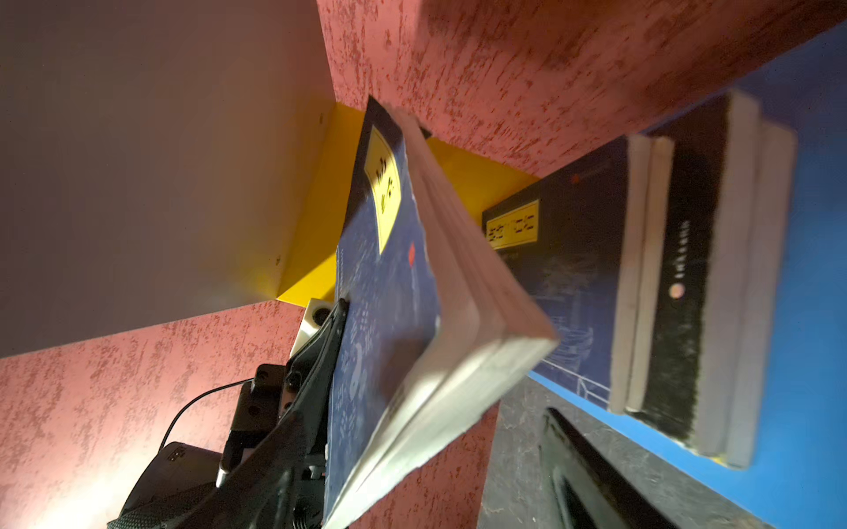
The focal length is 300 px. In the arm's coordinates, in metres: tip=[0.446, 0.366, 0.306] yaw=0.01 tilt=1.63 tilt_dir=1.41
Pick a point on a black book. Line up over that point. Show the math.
Black book: pixel (687, 283)
Going straight down, the gripper lands at: (415, 427)
Error right in the picture: about 0.064 m
Error up in the picture: about 0.045 m
Picture right, in the arm's axes = (cos(yaw), sin(yaw)) = (cos(0.01), sin(0.01)) = (1.000, 0.010)
Picture up, in the arm's axes = (-sin(yaw), cos(yaw)) = (-0.010, 1.000)
Move = error right * picture right + error up * picture up = 0.064 * (1.000, 0.010) + 0.045 * (-0.010, 1.000) = (0.064, 0.046) m
Goal = tip + move = (0.446, 0.366) + (0.064, 0.046) = (0.510, 0.412) m
Distance to move = sqrt(0.064^2 + 0.046^2) = 0.079 m
Lined up already (within 0.02 m)? 0.079 >= 0.02, so no
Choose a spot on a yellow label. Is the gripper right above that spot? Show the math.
Yellow label: pixel (522, 225)
Going straight down, the gripper lands at: (415, 427)
Error right in the picture: about 0.056 m
Error up in the picture: about 0.168 m
Picture right, in the arm's axes = (cos(yaw), sin(yaw)) = (cos(0.01), sin(0.01)) = (1.000, 0.010)
Picture up, in the arm's axes = (-sin(yaw), cos(yaw)) = (-0.010, 1.000)
Move = error right * picture right + error up * picture up = 0.056 * (1.000, 0.010) + 0.168 * (-0.010, 1.000) = (0.054, 0.169) m
Goal = tip + move = (0.446, 0.366) + (0.054, 0.169) = (0.500, 0.535) m
Distance to move = sqrt(0.054^2 + 0.169^2) = 0.177 m
Lined up (within 0.02 m)? 0.177 >= 0.02, so no
